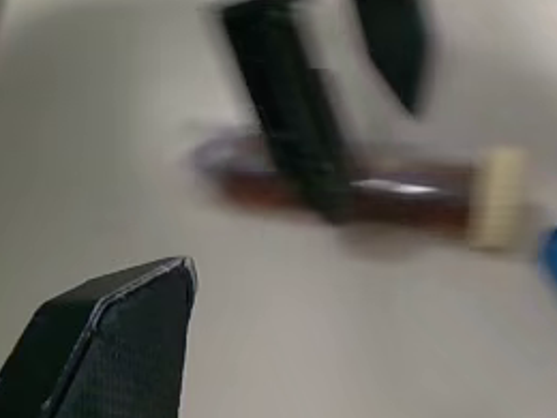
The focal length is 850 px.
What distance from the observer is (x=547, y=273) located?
263 millimetres

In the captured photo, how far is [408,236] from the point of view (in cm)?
27.7

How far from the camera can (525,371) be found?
23.6 cm

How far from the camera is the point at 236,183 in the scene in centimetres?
29.1

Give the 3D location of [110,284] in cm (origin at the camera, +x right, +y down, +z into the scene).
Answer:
(-1.7, 0.8, 8.9)

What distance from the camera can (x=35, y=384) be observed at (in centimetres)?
7.1

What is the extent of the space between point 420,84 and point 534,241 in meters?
0.065

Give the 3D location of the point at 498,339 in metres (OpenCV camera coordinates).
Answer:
(0.066, 0.039, 0.245)

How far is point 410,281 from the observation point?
26.2 centimetres

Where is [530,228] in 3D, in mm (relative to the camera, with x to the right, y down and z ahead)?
(87, 6, 284)

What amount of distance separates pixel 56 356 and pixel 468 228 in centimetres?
20.9

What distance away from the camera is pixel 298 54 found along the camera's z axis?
0.228 m

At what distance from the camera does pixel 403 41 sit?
0.889ft

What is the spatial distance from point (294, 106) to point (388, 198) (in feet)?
0.173

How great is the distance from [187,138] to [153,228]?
5.1cm

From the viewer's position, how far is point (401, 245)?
27.4 cm

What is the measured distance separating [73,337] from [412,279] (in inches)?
7.73
